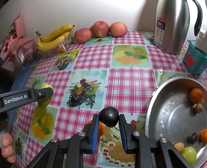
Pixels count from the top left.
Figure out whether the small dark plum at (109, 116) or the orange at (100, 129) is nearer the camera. the small dark plum
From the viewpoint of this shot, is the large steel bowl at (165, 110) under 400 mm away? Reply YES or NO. YES
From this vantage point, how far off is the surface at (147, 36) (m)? 0.331 m
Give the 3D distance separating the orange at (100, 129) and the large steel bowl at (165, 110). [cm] 14.5 cm
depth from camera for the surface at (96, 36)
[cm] 39.5 cm
